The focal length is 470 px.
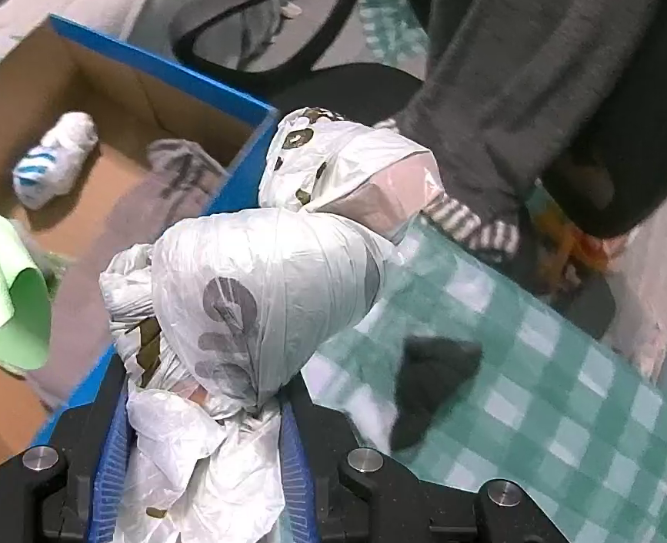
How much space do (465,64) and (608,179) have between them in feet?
0.784

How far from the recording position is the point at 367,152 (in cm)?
10.4

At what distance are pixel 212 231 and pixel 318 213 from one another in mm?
22

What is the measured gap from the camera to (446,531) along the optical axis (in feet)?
0.236

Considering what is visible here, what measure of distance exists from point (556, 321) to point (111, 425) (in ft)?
1.193

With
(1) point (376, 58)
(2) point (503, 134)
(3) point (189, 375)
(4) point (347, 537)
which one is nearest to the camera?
(4) point (347, 537)

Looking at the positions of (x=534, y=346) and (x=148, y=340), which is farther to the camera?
(x=534, y=346)

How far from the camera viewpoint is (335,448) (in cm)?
8.7

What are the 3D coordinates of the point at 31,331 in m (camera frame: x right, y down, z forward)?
(-0.106, 0.023, 0.144)

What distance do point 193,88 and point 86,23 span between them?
0.712 metres

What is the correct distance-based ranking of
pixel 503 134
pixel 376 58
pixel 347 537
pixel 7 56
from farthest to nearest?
pixel 376 58 > pixel 503 134 > pixel 7 56 > pixel 347 537

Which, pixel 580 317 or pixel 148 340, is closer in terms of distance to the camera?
pixel 148 340

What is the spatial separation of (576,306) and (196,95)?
403 mm

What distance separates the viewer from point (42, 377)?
0.900 feet

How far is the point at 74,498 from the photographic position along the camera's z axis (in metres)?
0.063

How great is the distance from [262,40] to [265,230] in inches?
54.13

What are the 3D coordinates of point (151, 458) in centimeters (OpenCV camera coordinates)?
(-3.8, 4.2, 9.4)

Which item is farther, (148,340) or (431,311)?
(431,311)

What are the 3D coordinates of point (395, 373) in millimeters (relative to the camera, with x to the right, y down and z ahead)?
(47, 74, 343)

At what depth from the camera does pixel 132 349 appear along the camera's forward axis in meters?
0.097

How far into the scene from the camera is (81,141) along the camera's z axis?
34.9 cm

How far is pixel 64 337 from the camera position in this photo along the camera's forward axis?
0.276 meters

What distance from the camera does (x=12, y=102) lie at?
0.312 metres
